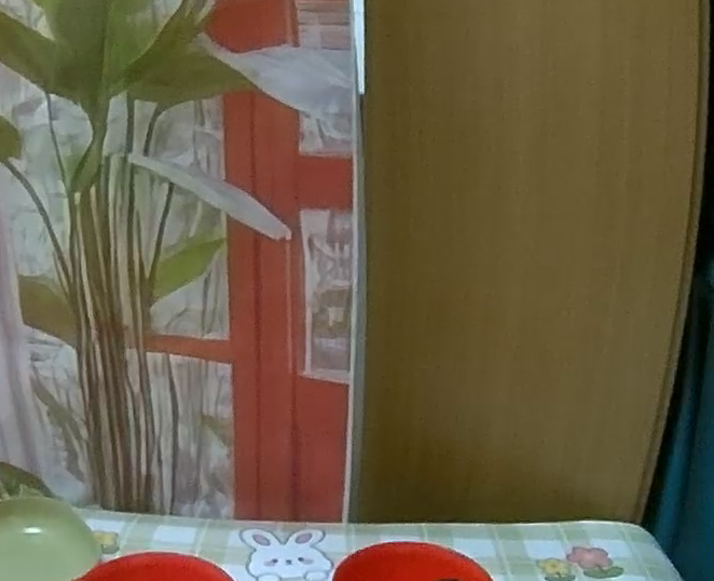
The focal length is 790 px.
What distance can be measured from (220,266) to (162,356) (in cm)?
10.2

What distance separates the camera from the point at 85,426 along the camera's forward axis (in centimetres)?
73.7

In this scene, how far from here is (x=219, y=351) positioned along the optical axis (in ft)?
2.337

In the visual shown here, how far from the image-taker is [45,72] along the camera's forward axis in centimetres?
62.1

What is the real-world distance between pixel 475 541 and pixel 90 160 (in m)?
0.474

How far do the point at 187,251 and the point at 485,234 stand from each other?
264 mm

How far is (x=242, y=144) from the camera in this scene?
659mm

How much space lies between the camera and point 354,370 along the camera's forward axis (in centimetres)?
72.2

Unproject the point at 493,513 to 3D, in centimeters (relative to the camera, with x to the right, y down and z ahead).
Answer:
(14.5, 22.0, 80.3)

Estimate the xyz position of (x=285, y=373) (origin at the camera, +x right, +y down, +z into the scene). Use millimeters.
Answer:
(-64, 73, 720)

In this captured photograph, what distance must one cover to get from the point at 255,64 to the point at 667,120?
1.175ft

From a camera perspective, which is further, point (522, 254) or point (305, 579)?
point (522, 254)

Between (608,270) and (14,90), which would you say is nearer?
(14,90)

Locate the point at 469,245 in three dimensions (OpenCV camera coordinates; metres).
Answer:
(0.102, -0.041, 0.729)

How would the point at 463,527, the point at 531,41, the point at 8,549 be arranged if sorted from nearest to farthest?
the point at 8,549, the point at 531,41, the point at 463,527

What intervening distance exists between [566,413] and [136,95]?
483mm

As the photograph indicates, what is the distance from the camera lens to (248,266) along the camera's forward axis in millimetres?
690

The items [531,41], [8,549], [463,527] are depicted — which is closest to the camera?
[8,549]

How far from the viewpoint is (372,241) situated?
73.1 cm

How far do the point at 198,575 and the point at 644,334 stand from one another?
1.483ft

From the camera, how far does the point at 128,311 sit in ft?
2.288

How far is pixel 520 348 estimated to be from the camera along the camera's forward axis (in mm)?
749
